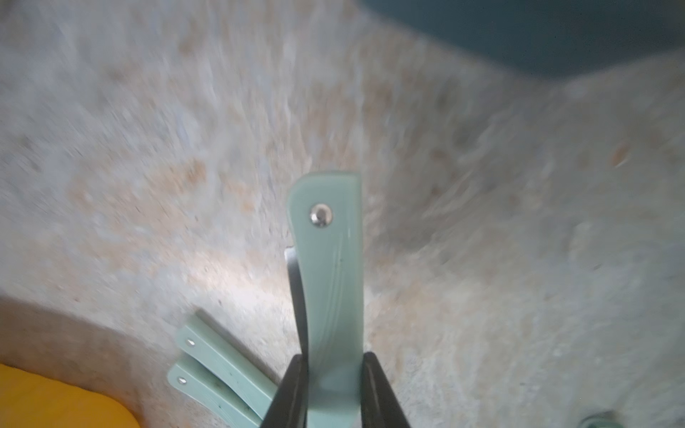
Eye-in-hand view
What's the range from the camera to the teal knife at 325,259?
3.1 inches.

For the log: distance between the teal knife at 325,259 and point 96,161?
6.5 inches.

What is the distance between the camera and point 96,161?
5.8 inches.

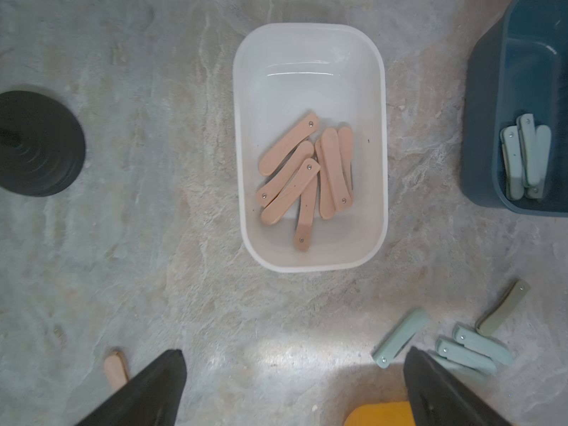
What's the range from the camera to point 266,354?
12.5 inches.

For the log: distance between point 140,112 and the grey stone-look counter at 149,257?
6.7 inches.

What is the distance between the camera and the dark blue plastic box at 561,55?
12.5 inches.

